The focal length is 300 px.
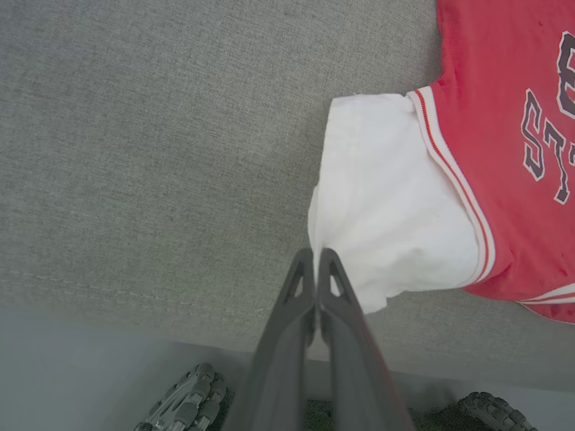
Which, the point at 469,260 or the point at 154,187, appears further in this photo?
the point at 154,187

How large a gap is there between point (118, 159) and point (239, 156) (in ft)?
0.202

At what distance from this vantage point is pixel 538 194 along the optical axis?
19.8 centimetres

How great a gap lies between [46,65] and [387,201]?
185 mm

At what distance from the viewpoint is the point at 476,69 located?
0.189 m

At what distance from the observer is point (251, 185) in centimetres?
17.5

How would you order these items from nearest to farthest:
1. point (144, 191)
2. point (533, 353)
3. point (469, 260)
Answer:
point (469, 260) → point (144, 191) → point (533, 353)

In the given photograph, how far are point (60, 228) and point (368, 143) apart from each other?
16.2 centimetres

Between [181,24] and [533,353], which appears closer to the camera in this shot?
[181,24]

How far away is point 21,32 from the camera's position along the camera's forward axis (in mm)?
159

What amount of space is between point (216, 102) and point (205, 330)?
13.0 cm

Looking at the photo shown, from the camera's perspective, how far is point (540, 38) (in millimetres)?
208

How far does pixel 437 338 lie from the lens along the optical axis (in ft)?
0.675

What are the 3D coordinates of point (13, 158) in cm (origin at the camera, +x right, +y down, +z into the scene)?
(-13.6, -2.9, 15.9)

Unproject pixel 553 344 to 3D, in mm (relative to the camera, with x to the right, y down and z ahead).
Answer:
(222, 110, 226)

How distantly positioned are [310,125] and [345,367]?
144 millimetres

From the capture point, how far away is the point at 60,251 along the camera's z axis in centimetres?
16.6

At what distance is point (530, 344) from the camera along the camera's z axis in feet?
0.724

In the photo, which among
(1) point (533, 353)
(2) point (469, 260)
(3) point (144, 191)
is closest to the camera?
(2) point (469, 260)

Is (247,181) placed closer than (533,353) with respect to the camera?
Yes

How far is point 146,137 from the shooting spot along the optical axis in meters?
0.167

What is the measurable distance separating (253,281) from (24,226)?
0.390 feet

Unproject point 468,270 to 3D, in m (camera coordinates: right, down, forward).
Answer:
(0.088, 0.027, 0.139)
